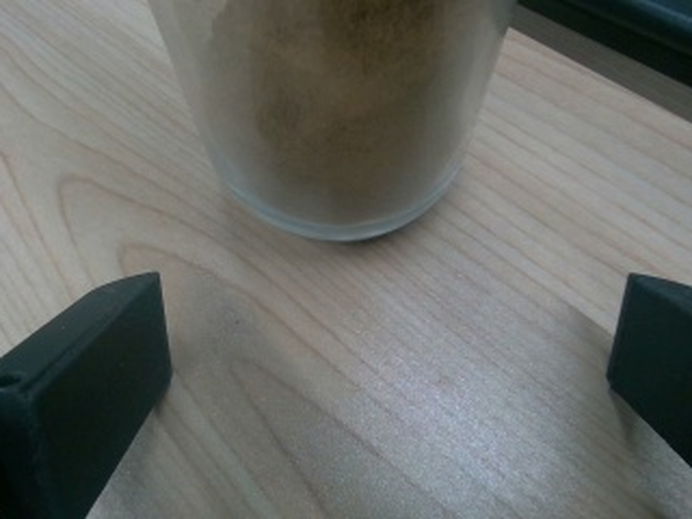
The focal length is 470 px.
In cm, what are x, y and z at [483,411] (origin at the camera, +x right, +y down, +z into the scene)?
(2.2, 2.5, 7.7)

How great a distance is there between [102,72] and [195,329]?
7.3 centimetres

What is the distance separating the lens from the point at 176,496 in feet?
0.233

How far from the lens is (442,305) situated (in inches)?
3.36

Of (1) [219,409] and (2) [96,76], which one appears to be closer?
(1) [219,409]

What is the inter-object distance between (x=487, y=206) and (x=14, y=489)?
8.5 centimetres

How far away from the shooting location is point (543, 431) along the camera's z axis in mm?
75

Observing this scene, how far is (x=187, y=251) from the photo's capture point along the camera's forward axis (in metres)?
0.091

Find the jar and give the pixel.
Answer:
(331, 107)

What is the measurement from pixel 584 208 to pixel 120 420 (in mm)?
90

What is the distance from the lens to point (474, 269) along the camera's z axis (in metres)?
0.089

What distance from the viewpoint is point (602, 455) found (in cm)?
7.4

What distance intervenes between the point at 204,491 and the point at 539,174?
8.7 centimetres

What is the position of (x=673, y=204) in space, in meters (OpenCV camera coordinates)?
(0.067, -0.011, 0.095)

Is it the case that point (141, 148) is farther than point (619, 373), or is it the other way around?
point (141, 148)

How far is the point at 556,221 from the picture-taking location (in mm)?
93

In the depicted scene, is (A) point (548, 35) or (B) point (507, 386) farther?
(A) point (548, 35)

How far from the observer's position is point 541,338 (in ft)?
0.271
